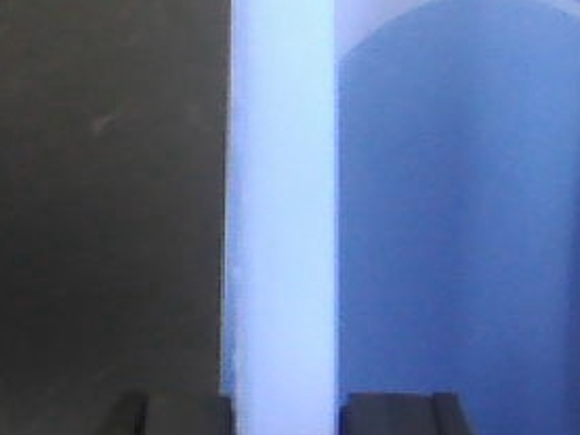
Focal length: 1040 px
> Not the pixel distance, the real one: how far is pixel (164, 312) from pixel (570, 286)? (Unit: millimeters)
163 millimetres
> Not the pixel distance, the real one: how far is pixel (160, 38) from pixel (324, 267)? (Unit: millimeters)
266 millimetres
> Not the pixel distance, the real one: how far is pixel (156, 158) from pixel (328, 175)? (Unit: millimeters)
250 millimetres
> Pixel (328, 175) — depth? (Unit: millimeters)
113 millimetres
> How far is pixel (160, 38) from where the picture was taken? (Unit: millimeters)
362 millimetres
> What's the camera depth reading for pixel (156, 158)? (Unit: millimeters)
357 millimetres
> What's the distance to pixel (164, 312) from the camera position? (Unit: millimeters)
349 millimetres
